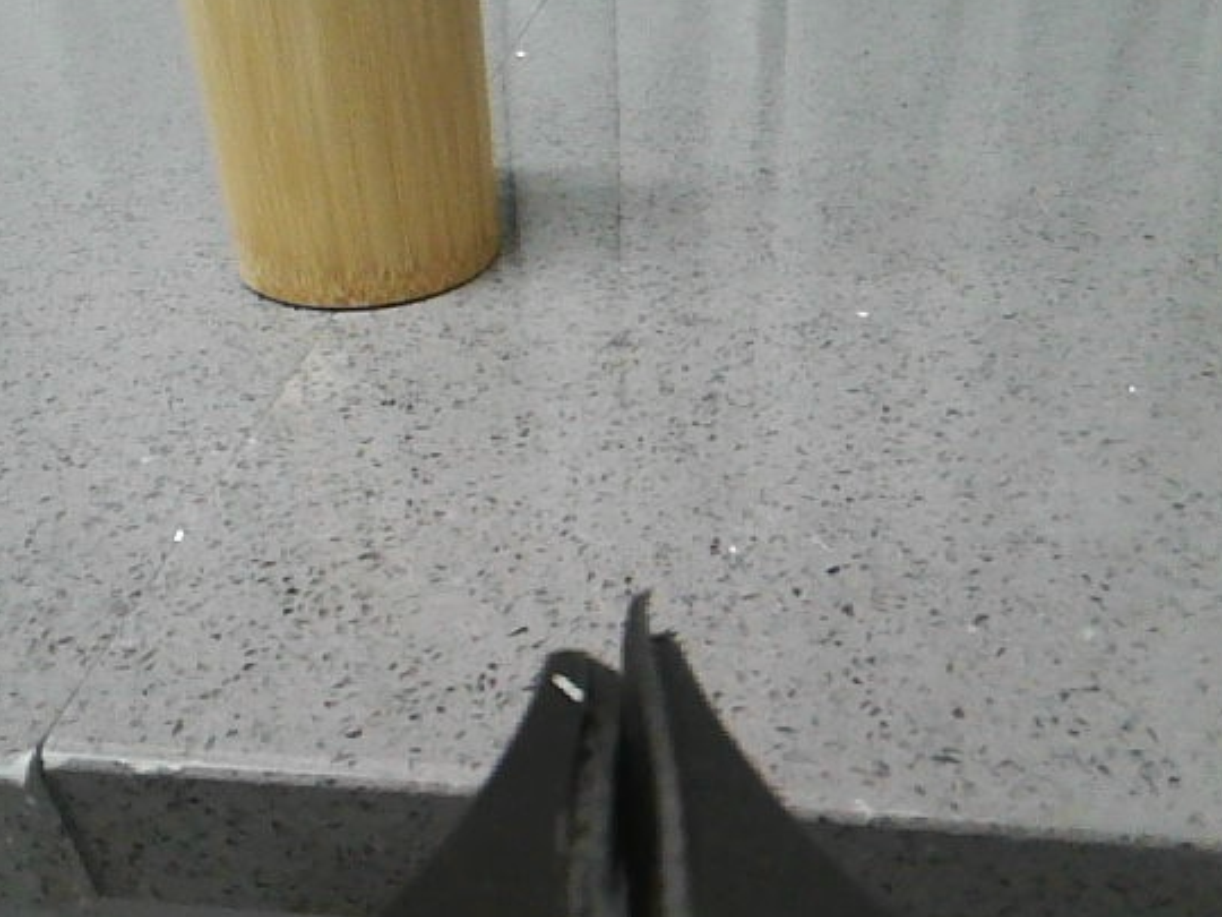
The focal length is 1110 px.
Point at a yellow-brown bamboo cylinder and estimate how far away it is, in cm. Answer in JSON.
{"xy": [333, 16], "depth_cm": 27.6}
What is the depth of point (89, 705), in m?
0.195
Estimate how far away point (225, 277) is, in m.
0.341
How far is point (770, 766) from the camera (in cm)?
17.8
